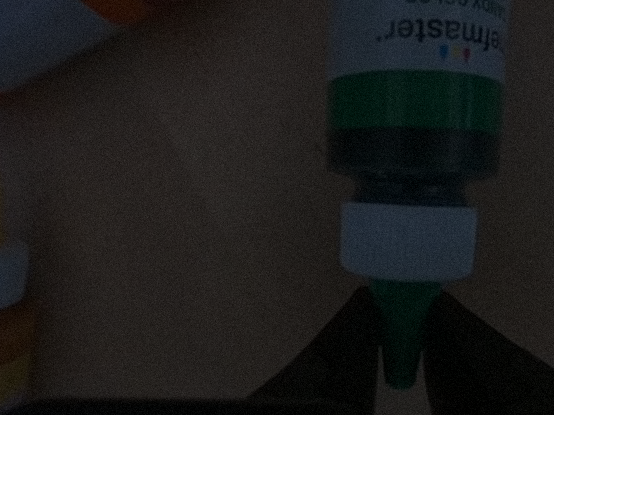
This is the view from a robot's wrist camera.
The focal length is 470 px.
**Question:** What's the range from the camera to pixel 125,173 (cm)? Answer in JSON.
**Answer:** {"answer_cm": 13.9}

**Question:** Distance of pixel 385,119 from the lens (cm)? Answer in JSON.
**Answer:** {"answer_cm": 8.2}

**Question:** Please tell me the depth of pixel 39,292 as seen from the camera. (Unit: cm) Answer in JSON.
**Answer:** {"answer_cm": 15.2}

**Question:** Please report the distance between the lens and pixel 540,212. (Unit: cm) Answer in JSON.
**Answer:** {"answer_cm": 10.3}

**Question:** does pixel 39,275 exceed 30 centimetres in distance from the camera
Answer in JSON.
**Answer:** {"answer": false}

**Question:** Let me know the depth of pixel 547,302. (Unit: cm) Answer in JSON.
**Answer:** {"answer_cm": 10.4}

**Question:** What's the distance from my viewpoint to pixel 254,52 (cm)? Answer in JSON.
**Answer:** {"answer_cm": 12.4}

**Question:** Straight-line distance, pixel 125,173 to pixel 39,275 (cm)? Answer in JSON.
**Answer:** {"answer_cm": 4.3}

